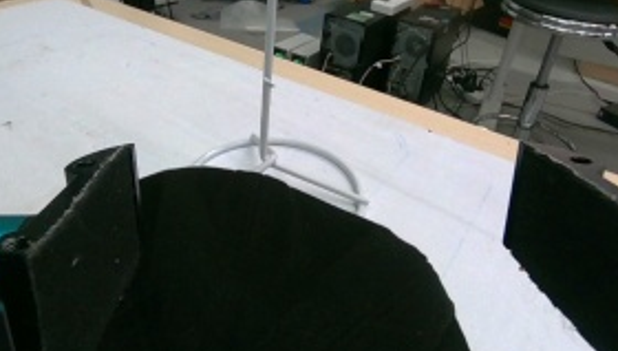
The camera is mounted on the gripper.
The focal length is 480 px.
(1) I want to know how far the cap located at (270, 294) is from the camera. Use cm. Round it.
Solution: About 19 centimetres from the camera.
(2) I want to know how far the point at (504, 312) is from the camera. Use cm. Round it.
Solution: About 28 centimetres from the camera.
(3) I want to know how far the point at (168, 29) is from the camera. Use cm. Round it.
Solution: About 62 centimetres from the camera.
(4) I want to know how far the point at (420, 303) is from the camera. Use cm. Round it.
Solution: About 20 centimetres from the camera.
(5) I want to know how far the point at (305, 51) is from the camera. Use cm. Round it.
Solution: About 194 centimetres from the camera.
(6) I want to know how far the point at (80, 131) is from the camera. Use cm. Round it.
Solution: About 40 centimetres from the camera.
